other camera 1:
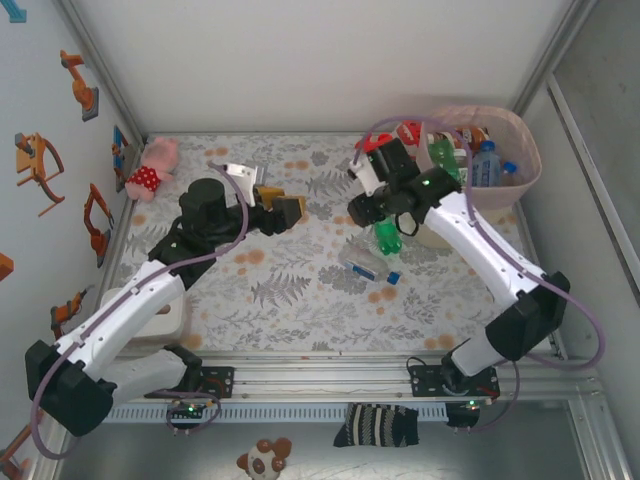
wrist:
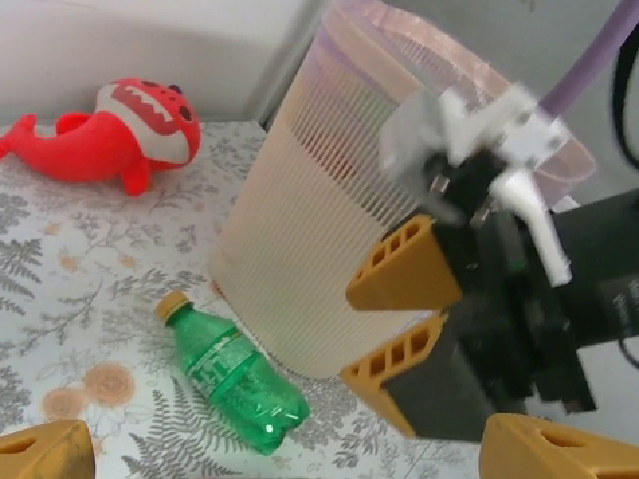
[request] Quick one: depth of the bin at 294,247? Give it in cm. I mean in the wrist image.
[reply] Roughly 46.1 centimetres
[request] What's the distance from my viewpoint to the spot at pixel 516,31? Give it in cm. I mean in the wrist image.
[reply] Roughly 74.3 centimetres
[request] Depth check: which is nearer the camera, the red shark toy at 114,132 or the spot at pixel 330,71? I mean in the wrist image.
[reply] The spot at pixel 330,71
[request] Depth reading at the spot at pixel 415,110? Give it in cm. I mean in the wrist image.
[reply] Roughly 20.1 centimetres
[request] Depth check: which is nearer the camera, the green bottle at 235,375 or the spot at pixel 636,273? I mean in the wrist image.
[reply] The spot at pixel 636,273
